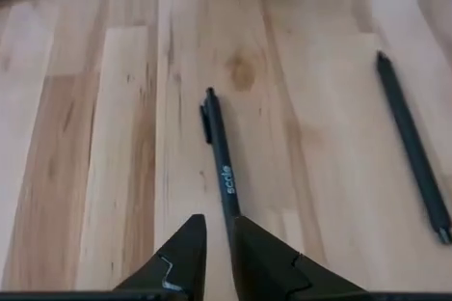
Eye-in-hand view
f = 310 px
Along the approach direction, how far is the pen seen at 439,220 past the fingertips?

6.3 cm.

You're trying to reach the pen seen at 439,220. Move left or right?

right

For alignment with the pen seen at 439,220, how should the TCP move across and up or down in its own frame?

Right: 13.1 cm, down: 3.0 cm.

